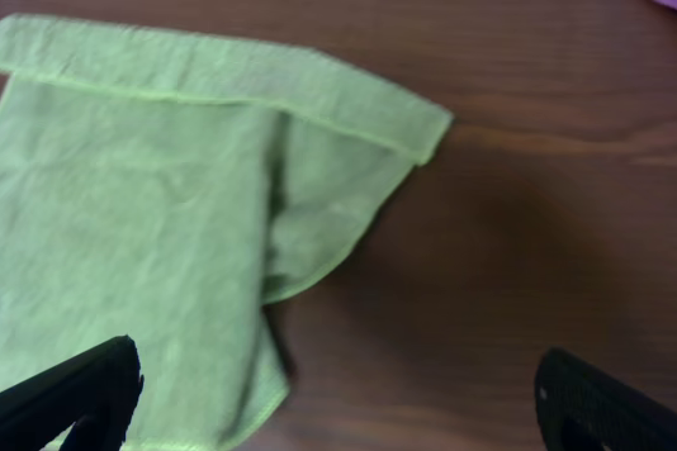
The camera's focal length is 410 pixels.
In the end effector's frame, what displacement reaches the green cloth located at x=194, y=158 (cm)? 8.7 cm to the left, then 0.5 cm up, then 17.1 cm forward
